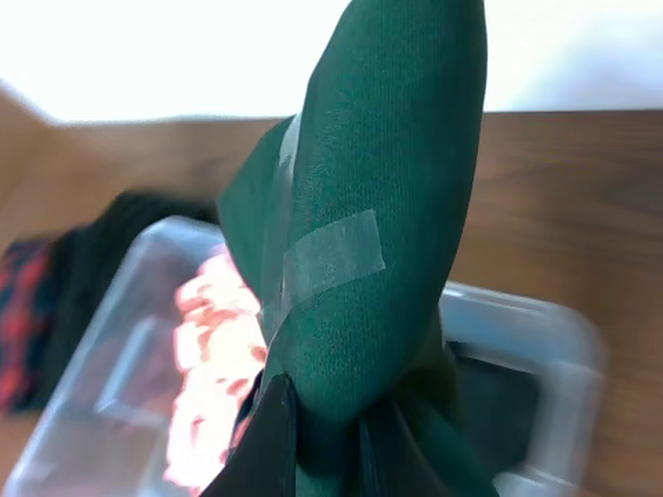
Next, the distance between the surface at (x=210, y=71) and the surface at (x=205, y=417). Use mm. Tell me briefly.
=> 429 millimeters
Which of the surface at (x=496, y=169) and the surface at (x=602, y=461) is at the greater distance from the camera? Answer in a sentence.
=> The surface at (x=496, y=169) is deeper.
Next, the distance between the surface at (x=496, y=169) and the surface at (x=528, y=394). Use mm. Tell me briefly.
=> Somewhere around 222 millimeters.
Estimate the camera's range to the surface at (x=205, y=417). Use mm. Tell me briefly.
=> About 409 millimeters from the camera.
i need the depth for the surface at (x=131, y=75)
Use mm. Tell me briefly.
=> Somewhere near 668 millimeters.
